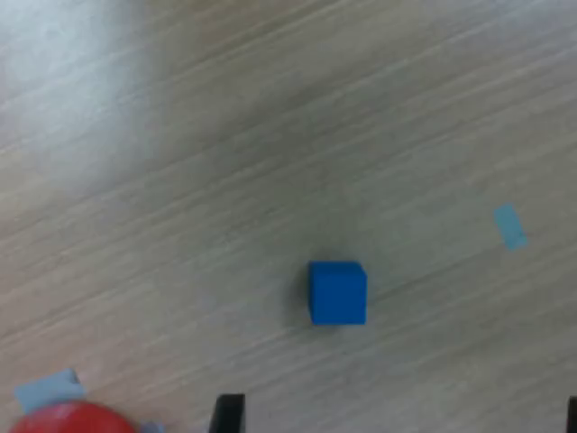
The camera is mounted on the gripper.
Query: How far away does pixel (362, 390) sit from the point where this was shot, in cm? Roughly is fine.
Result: about 30 cm
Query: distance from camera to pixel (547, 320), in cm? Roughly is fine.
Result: about 30 cm
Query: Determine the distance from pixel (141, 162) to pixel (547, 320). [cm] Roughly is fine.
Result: about 23 cm
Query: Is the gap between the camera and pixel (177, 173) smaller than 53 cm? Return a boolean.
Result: true
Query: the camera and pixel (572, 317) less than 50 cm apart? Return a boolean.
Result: true
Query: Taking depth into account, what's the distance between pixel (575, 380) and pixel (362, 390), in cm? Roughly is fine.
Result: about 12 cm
